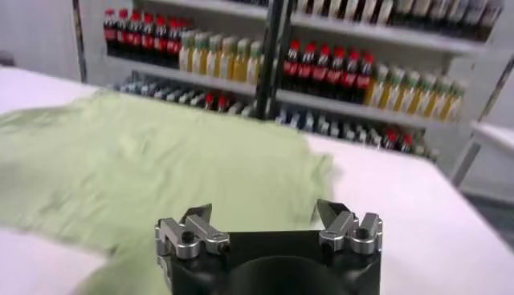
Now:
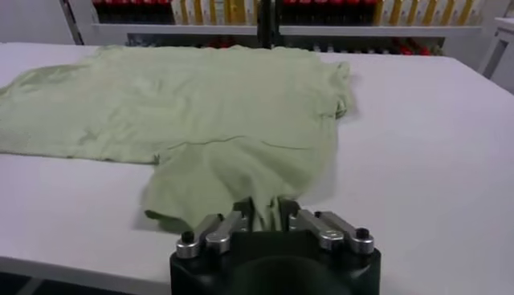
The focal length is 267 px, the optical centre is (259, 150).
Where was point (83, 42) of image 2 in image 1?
[85, 72]
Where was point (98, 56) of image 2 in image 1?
[93, 100]
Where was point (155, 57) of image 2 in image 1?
[149, 110]
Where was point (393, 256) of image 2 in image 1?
out of view
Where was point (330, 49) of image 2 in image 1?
[321, 119]
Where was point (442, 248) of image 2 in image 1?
out of view
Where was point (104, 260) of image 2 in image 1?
out of view
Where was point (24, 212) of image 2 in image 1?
out of view
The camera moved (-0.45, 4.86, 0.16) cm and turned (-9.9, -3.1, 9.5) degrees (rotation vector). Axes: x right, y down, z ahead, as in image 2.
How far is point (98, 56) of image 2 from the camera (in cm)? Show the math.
Match in image 1: (93, 100)
Lens distortion: small
With the camera's turn undone = (93, 100) rotated by (9.9, 3.1, -9.5) degrees = (97, 81)
Parallax in y = 81 − 56 = 25 px
Pixels from centre = 81 − 150 = -69 px
Depth = (focal length × move down − pixels from centre × move ahead) / parallax = (267 × 4.86 − (-69) × 0.16) / 25 = (1297.62 − (-11.04)) / 25 = 1308.66 / 25 = 52.3 cm
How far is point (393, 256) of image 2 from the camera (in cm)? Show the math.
Match in image 1: out of view, so can't triangulate
Depth by eye ≈ 19.7 cm
